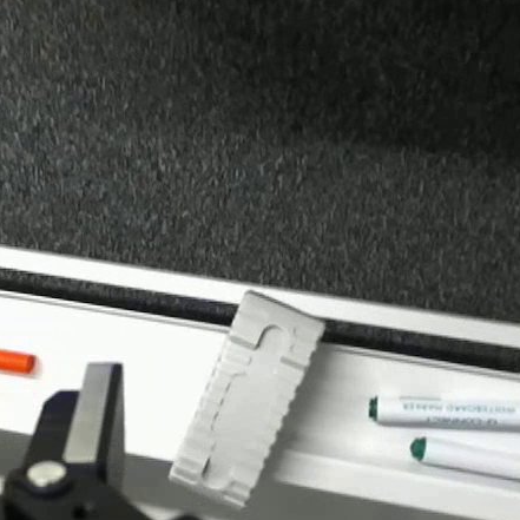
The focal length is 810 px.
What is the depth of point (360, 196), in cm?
115.4
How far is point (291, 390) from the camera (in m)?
0.495
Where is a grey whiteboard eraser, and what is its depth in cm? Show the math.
Location: (275, 333)
Endpoints: (206, 495), (286, 306)
Size in the image = √((286 - 206)² + (495 - 306)²) = 205 px
Actual size ≈ 13.0 cm
Depth = focal length · actual size / size in the image = 810 · 13.0 / 205 = 51.4 cm
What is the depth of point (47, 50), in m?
1.178
